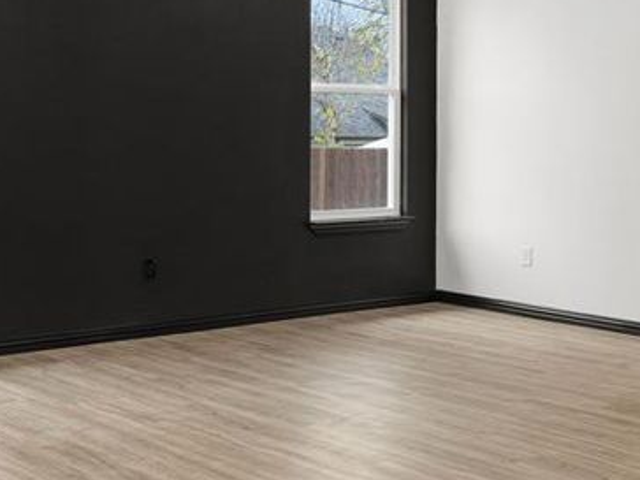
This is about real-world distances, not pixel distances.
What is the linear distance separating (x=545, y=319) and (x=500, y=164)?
1.08 metres

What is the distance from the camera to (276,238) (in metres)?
7.30

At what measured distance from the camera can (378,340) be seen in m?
6.70

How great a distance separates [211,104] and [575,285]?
2553 mm

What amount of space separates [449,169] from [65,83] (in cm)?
294

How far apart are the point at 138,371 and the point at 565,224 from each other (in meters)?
3.02

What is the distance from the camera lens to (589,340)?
679cm

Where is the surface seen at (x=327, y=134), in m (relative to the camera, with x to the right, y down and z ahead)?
(0.05, -0.70, 7.64)

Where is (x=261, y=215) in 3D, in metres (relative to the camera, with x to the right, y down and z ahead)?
(-0.37, -0.16, 7.21)

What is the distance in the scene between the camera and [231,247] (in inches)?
279

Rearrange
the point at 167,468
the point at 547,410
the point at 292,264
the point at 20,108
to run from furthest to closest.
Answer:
the point at 292,264
the point at 20,108
the point at 547,410
the point at 167,468

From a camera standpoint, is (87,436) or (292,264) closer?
(87,436)

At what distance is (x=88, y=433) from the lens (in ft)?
15.0

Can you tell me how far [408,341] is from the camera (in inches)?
262

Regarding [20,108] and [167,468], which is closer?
[167,468]

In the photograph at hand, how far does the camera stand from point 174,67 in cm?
675

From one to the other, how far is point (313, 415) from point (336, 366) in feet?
3.41

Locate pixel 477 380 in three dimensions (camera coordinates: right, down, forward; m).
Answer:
(0.76, 0.67, 5.61)

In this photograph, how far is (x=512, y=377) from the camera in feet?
18.7

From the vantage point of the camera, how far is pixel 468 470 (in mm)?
4113

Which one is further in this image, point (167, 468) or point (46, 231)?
point (46, 231)

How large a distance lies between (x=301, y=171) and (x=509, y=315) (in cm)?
167

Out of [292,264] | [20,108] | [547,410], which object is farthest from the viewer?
[292,264]
